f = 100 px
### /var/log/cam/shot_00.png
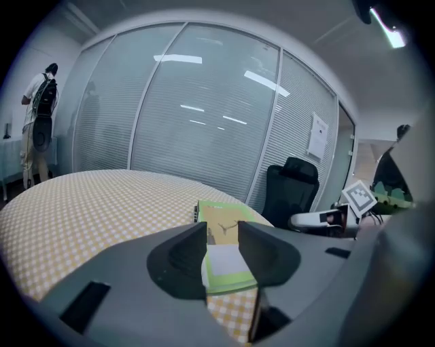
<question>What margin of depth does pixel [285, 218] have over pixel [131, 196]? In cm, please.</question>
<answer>~42.8 centimeters</answer>
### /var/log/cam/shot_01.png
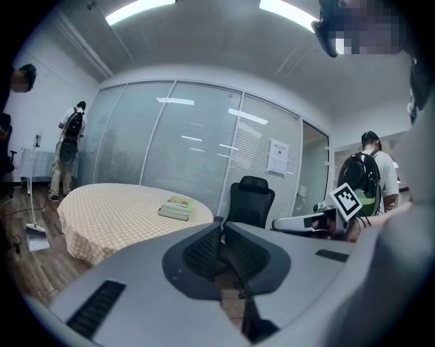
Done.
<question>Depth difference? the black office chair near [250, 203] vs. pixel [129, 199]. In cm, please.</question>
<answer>~56.2 centimeters</answer>
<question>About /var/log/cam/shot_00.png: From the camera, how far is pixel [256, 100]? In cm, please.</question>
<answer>~73.6 centimeters</answer>
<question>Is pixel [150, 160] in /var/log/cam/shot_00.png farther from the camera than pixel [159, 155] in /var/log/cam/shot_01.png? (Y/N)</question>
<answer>N</answer>
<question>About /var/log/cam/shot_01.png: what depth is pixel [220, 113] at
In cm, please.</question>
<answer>~130.3 centimeters</answer>
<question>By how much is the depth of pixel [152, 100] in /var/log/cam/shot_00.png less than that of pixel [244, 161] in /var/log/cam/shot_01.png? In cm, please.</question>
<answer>65.5 centimeters</answer>
